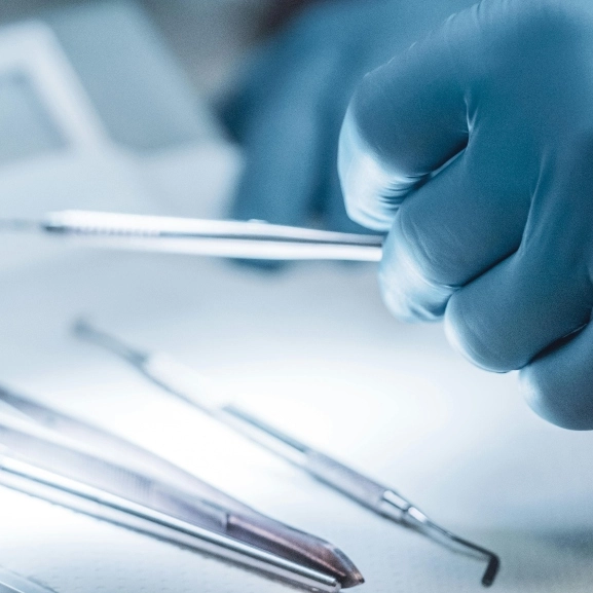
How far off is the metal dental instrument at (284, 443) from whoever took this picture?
Depth: 33.4 cm.
